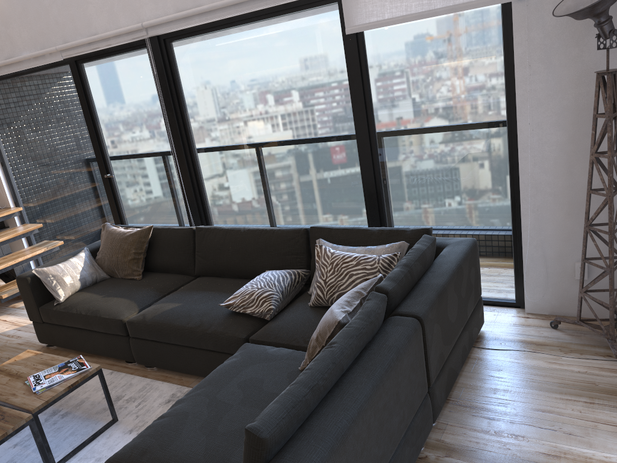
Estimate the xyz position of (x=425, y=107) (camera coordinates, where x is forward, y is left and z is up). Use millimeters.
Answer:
(3256, -714, 808)

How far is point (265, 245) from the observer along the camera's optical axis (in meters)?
3.49

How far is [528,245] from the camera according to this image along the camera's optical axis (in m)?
3.15

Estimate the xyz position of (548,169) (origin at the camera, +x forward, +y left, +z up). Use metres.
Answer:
(2.96, -1.32, 0.39)

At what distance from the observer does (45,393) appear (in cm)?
261

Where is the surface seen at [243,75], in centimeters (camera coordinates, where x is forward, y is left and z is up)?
(382, 46, 118)

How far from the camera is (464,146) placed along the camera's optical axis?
3.22 m

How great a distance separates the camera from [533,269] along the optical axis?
319cm

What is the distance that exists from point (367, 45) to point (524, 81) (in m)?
0.97

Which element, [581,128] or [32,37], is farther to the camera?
[32,37]

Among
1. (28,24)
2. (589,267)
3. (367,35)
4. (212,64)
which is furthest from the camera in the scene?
(28,24)

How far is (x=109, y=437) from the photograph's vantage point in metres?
2.77

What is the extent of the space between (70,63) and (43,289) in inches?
79.9

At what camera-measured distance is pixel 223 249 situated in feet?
12.1

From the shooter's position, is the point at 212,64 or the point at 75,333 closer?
the point at 75,333

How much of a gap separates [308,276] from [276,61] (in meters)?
1.50

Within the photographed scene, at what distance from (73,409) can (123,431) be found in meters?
0.49

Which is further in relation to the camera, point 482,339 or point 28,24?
point 28,24

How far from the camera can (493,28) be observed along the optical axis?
292cm

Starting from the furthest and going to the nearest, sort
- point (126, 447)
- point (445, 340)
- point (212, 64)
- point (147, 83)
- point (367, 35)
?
point (147, 83)
point (212, 64)
point (367, 35)
point (445, 340)
point (126, 447)

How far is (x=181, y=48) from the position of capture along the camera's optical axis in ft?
13.2

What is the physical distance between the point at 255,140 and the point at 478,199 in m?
1.67

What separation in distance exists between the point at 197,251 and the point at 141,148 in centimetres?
132
